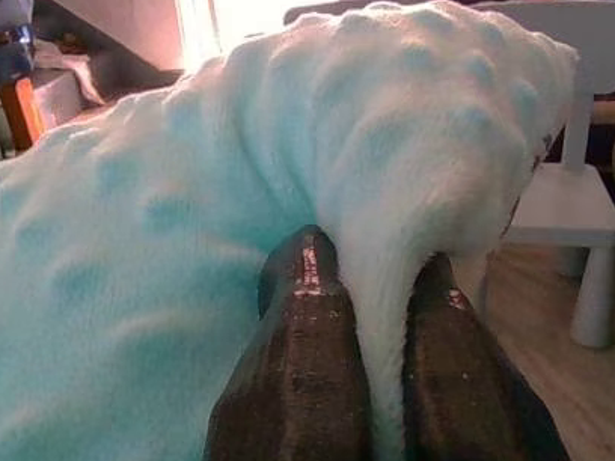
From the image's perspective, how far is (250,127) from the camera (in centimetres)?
11.9

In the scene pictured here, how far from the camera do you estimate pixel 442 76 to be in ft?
0.345

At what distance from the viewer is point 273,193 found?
0.363 feet

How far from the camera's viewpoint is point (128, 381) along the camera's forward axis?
0.088 meters

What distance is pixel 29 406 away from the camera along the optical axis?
3.47 inches

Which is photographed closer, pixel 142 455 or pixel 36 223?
pixel 142 455

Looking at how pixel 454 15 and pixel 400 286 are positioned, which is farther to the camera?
pixel 454 15

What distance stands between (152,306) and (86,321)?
0.011 m

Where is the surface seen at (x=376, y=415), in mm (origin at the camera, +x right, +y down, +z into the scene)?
(7, 20, 66)

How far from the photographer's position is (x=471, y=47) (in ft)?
0.400

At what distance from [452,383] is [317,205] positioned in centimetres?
4.3

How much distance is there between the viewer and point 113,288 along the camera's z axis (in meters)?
0.100

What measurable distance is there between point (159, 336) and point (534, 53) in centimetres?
10.3

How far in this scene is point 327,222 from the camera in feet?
0.301

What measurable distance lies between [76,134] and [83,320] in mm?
61

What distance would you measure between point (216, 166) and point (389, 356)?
0.062m

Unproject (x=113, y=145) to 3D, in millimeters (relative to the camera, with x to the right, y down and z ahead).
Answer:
(-41, -18, 128)

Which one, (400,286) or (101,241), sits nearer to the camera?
(400,286)

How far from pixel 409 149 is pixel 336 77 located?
0.029 meters

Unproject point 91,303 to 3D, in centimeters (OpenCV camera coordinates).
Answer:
(-3.5, 1.2, 9.9)

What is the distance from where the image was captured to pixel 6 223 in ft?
0.399

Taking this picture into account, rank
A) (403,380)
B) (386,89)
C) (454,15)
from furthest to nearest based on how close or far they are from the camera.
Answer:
1. (454,15)
2. (386,89)
3. (403,380)

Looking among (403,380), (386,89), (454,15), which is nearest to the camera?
(403,380)
